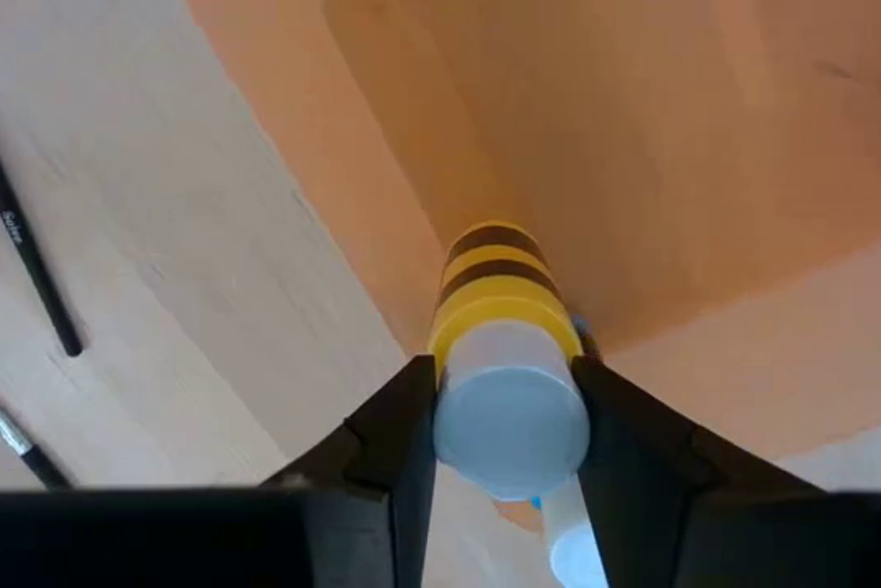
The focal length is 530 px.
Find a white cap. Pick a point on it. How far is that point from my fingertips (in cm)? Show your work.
Where the fingertips would meet: pixel (509, 381), depth ≈ 10.9 cm
White cap: pixel (513, 430), depth ≈ 9.0 cm
Forward = object depth - fingertip depth = 9.0 - 10.9 = -1.9 cm
Right of the fingertips ≈ -0.1 cm
Down from the fingertips ≈ 0.5 cm
Straight-line distance = sqrt(forward^2 + right^2 + down^2) = sqrt((-1.9)^2 + (-0.1)^2 + 0.5^2) = 2.0 cm
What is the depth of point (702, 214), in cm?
19.4
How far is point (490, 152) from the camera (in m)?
0.18
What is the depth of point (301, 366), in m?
0.22
